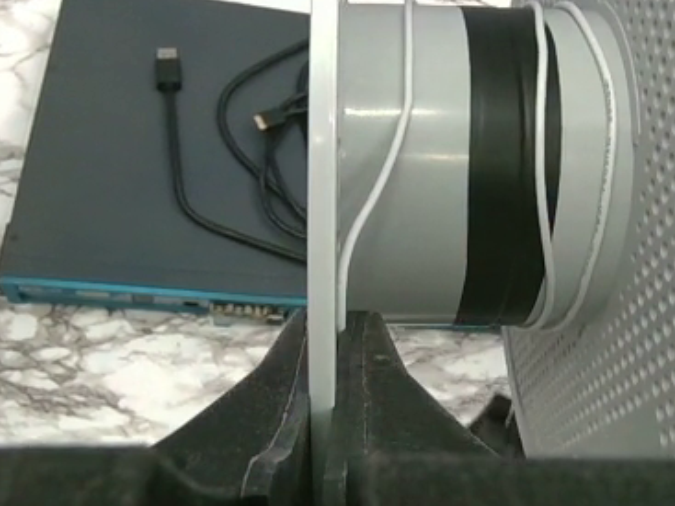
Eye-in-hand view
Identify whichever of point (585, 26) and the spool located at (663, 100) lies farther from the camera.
point (585, 26)
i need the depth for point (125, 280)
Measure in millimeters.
~534 millimeters
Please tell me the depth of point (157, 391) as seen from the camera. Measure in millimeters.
~548 millimeters
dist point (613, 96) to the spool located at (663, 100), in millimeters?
~15 millimeters
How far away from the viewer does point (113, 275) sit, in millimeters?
~534 millimeters
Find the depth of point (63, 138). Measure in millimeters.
~571 millimeters
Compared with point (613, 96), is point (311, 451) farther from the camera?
nope
